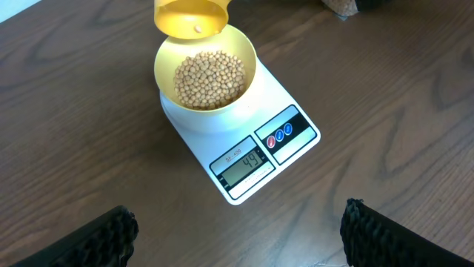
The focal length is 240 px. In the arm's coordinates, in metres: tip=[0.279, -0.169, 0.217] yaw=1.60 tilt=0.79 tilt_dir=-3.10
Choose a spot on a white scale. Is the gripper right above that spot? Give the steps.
White scale: pixel (244, 151)
Spot straight below the gripper: (237, 217)
Offset right in the picture ≈ 0.008 m
Offset up in the picture ≈ 0.081 m
Picture right, in the arm's axes = (cos(yaw), sin(yaw)) = (cos(1.60), sin(1.60)) = (-0.029, 1.000)
Picture up, in the arm's axes = (-sin(yaw), cos(yaw)) = (-1.000, -0.029)
Move = offset right × picture right + offset up × picture up = 0.008 × (-0.029, 1.000) + 0.081 × (-1.000, -0.029) = (-0.081, 0.006) m
Target = tip + move = (0.279, -0.169) + (-0.081, 0.006) = (0.198, -0.163) m
Length of the move = √((-0.081)² + 0.006²) = 0.081 m
Lined up (within 0.02 m)? 0.081 ≥ 0.02, so no
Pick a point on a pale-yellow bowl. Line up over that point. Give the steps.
Pale-yellow bowl: pixel (231, 41)
Spot straight below the gripper: (237, 217)
Offset right in the picture ≈ -0.011 m
Offset up in the picture ≈ 0.212 m
Picture right, in the arm's axes = (cos(yaw), sin(yaw)) = (cos(1.60), sin(1.60)) = (-0.029, 1.000)
Picture up, in the arm's axes = (-sin(yaw), cos(yaw)) = (-1.000, -0.029)
Move = offset right × picture right + offset up × picture up = -0.011 × (-0.029, 1.000) + 0.212 × (-1.000, -0.029) = (-0.212, -0.017) m
Target = tip + move = (0.279, -0.169) + (-0.212, -0.017) = (0.067, -0.186) m
Length of the move = √((-0.212)² + (-0.017)²) = 0.213 m
Lined up before the move (within 0.02 m)? 0.213 ≥ 0.02, so no
